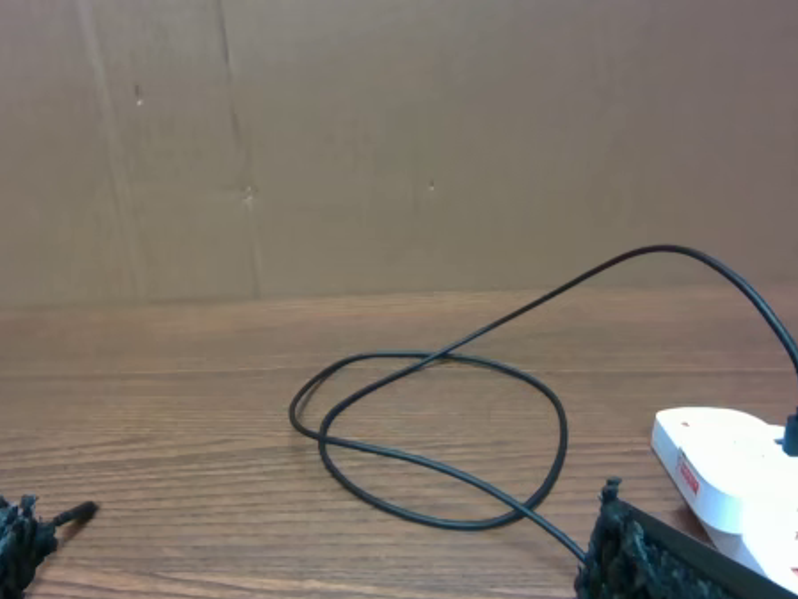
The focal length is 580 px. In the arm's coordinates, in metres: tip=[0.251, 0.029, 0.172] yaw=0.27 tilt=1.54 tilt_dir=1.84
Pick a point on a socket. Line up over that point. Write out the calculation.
Socket: pixel (747, 466)
Spot straight below the gripper: below the image
Gap right in the image: about 0.200 m
Gap up in the image: about 0.152 m
Image right, in the arm's axes = (cos(yaw), sin(yaw)) = (cos(0.27), sin(0.27)) = (0.964, 0.267)
Image up, in the arm's axes = (-sin(yaw), cos(yaw)) = (-0.267, 0.964)
Move = gap right * image right + gap up * image up = 0.200 * (0.964, 0.267) + 0.152 * (-0.267, 0.964) = (0.152, 0.200) m
Goal = tip + move = (0.251, 0.029) + (0.152, 0.200) = (0.403, 0.229) m
Length of the move = sqrt(0.152^2 + 0.200^2) = 0.251 m
Lined up already (within 0.02 m)? 0.251 >= 0.02, so no
